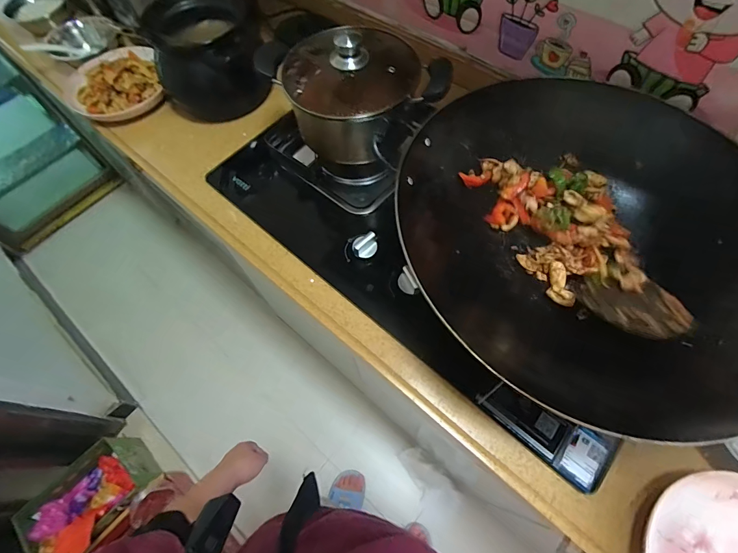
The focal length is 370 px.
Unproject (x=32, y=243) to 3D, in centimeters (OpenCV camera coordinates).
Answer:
(-123.2, -12.5, 136.6)

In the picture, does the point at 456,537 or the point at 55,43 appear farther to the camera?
the point at 456,537

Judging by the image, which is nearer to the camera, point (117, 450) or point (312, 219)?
point (312, 219)

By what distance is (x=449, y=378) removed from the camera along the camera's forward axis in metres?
0.506

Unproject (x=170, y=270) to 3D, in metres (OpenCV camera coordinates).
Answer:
(-0.848, -0.026, 1.596)

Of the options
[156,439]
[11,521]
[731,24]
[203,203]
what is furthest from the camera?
[156,439]

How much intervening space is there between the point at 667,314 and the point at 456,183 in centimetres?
27.5

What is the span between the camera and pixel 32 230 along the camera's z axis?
4.385 ft

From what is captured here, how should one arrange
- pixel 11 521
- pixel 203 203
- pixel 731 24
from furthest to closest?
pixel 11 521 > pixel 203 203 > pixel 731 24

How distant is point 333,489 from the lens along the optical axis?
3.514 ft

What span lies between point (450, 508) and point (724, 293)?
0.908 metres

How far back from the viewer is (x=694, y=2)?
1.476 feet

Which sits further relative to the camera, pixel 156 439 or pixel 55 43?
pixel 156 439

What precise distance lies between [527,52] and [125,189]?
161.7cm

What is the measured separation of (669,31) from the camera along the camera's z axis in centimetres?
48.4

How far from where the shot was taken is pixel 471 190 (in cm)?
51.0

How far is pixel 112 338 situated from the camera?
145.0 centimetres

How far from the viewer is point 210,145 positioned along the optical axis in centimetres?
69.7

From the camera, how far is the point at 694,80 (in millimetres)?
505

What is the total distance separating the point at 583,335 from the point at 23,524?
1321mm

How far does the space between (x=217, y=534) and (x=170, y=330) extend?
135.8 cm

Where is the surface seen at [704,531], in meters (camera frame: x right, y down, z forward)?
(0.365, 0.277, 0.415)

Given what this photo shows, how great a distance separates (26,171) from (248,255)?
1358 mm
